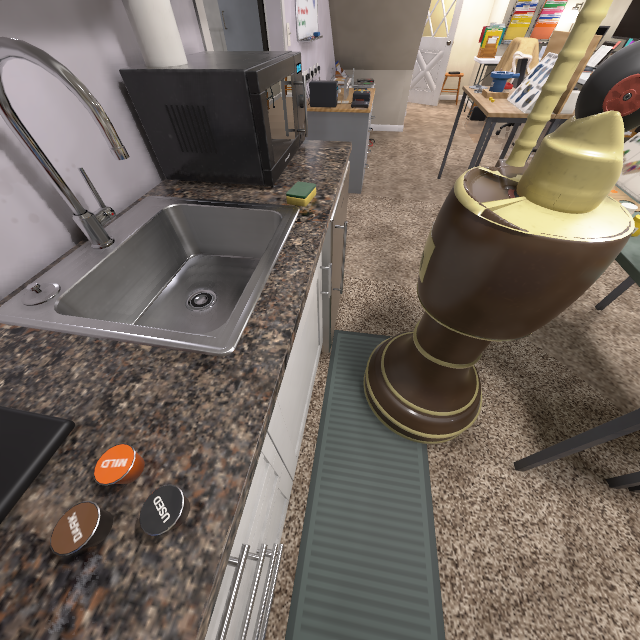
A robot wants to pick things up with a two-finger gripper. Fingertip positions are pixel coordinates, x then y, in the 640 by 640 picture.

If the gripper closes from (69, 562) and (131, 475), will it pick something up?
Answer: No

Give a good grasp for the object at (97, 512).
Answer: [[70, 563], [121, 506]]

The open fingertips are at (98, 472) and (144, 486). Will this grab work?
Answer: Yes

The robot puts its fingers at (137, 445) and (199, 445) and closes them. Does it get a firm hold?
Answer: No

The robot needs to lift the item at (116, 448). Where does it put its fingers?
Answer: [[107, 494], [136, 443]]

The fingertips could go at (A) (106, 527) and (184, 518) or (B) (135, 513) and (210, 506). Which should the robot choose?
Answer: B

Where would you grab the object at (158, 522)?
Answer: [[157, 548], [186, 478]]

